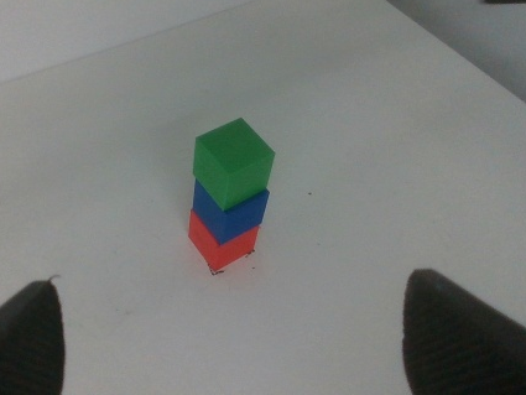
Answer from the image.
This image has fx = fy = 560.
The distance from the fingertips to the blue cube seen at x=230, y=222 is 15.2 in.
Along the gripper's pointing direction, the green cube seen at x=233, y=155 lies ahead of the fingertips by 13.3 in.
